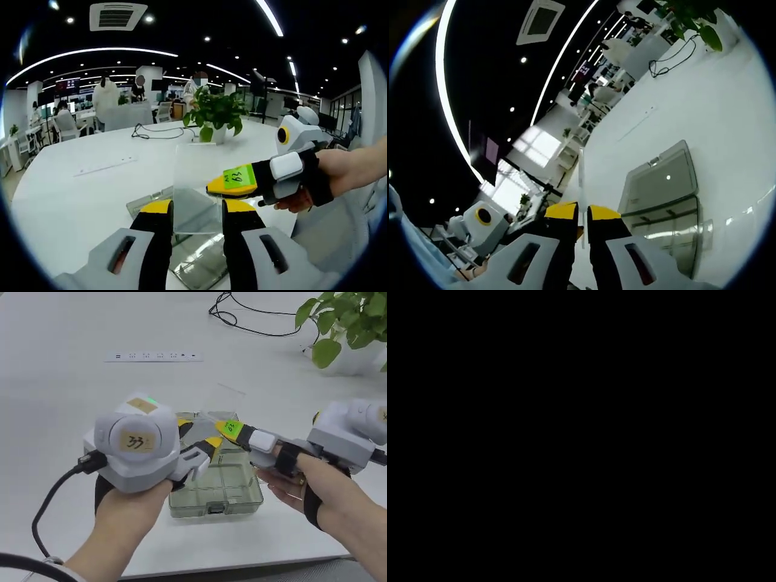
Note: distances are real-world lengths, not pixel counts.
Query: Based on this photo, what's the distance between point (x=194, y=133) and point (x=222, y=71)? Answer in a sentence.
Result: It's about 5.22 meters.
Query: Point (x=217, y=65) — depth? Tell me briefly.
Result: Depth: 4.65 meters.
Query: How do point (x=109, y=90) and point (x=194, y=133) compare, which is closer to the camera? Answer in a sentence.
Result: Point (x=194, y=133) is closer.
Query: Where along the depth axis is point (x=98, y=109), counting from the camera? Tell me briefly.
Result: Close to 1.65 meters.
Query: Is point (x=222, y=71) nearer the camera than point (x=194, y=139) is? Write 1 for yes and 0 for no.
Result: 0
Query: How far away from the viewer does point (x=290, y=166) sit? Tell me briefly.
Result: Approximately 0.09 meters.
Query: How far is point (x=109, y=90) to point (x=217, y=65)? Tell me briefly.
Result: Somewhere around 4.51 meters.
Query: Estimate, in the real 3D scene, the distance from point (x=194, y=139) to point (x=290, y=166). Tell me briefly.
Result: About 0.70 meters, straight-line.
